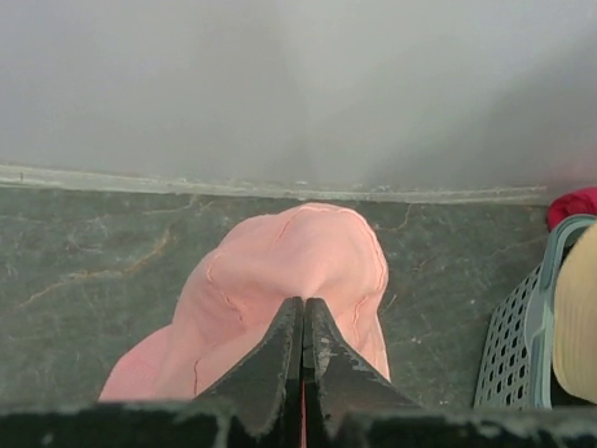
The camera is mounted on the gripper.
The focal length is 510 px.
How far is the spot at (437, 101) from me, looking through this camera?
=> 584 mm
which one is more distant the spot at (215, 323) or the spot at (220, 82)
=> the spot at (220, 82)
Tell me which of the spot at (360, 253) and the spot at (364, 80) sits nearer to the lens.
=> the spot at (360, 253)
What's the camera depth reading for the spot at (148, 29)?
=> 469 mm
